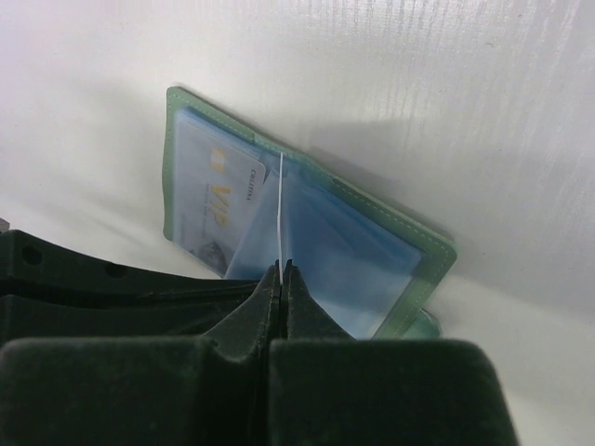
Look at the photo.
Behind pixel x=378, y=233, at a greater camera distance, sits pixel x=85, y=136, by 4.0 in.
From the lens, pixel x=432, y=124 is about 5.1 in away.
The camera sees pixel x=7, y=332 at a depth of 4.4 in.
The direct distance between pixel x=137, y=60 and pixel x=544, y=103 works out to 7.5 in.
